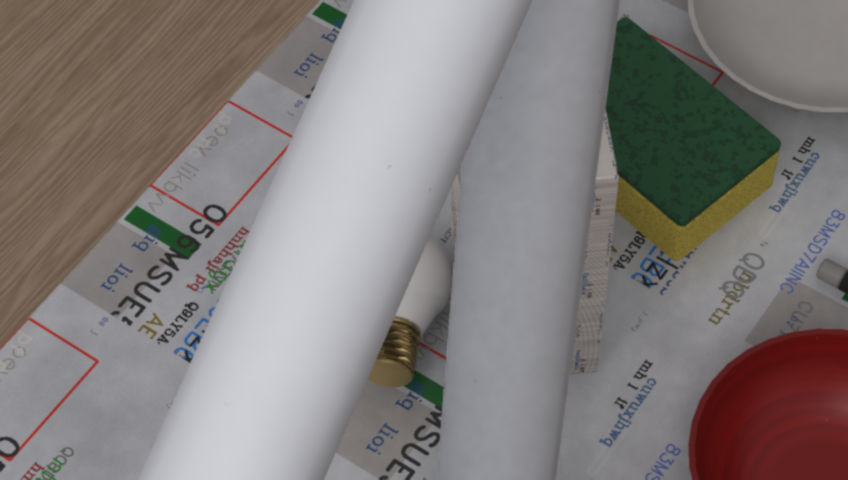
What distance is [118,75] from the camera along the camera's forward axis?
2277 mm

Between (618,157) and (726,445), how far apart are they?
0.161m

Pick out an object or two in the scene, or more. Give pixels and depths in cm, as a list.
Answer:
- sponge (679, 146): 111.1 cm

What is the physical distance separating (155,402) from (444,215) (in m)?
0.181

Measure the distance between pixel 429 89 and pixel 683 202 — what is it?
20.97 inches

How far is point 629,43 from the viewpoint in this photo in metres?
1.148

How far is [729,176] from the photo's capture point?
1100 mm

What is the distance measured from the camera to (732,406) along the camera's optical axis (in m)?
1.046

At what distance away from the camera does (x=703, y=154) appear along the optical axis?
1.108 metres

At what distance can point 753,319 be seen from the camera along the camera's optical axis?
1.099 metres

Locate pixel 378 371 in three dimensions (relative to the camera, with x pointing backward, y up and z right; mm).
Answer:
(-1055, -64, -22)

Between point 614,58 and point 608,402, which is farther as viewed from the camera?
point 614,58

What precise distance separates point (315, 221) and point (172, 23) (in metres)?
1.778

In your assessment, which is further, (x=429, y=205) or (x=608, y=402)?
(x=608, y=402)

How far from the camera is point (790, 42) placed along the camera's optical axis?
1.191 m

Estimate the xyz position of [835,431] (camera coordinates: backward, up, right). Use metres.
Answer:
(-1.058, -0.093, 0.200)

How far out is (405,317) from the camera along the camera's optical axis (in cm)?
106.0

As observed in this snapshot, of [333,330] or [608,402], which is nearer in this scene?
[333,330]
